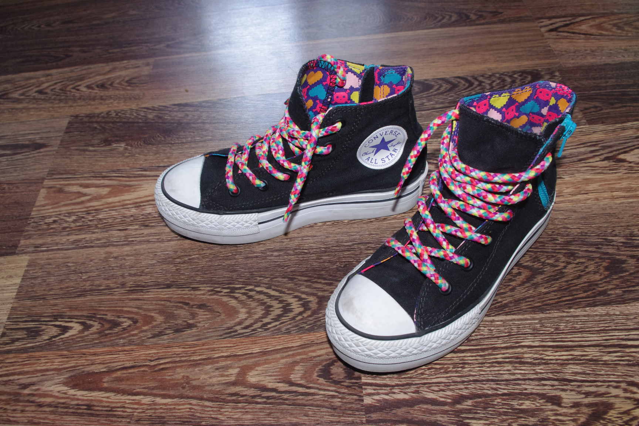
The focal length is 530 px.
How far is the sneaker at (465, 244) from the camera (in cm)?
37.3
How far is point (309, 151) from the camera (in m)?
0.39
